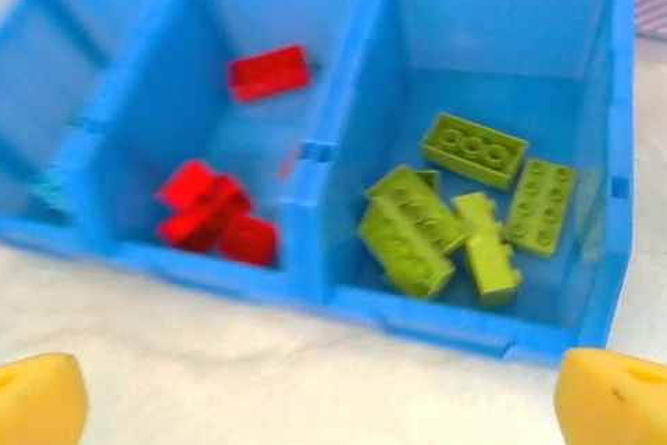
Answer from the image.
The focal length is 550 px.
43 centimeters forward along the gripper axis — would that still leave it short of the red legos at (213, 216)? no
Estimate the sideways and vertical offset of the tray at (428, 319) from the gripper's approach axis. right: 6.1 centimeters / down: 12.5 centimeters
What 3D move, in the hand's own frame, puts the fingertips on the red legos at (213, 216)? left: 7.1 centimeters / down: 12.4 centimeters / forward: 26.4 centimeters
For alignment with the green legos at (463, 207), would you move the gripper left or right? right
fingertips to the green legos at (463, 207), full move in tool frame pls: right: 9.3 centimeters / down: 9.7 centimeters / forward: 22.9 centimeters
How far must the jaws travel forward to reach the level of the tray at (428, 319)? approx. 15.9 centimeters
